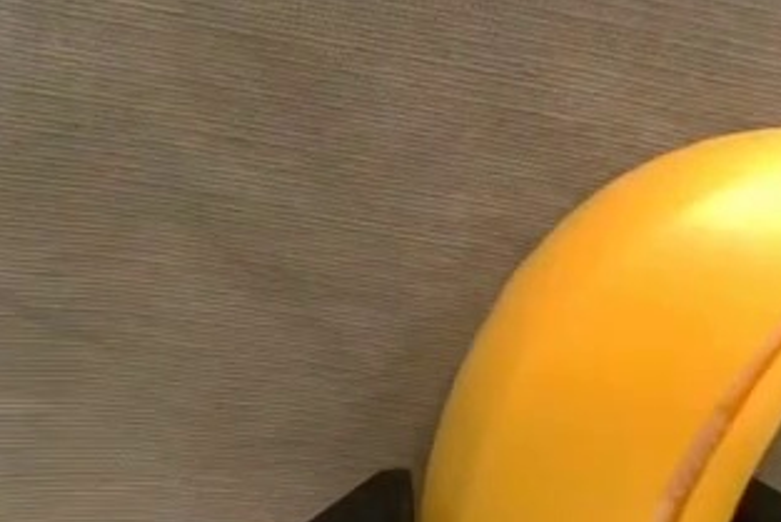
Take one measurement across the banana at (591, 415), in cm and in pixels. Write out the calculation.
Actual span ≈ 3.4 cm
Endpoints: (468, 358), (744, 486)
Apparent span = √((744 − 468)² + (486 − 358)²) = 304 px
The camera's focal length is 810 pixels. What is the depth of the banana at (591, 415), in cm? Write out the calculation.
Distance from the camera = focal length × actual span / apparent span = 810 × 3.4 / 304 = 9.1 cm
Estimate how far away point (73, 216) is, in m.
0.09
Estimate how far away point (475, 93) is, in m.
0.09
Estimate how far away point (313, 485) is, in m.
0.11
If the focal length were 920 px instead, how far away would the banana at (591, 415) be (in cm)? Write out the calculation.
Distance from the camera = focal length × actual span / apparent span = 920 × 3.4 / 304 = 10.3 cm
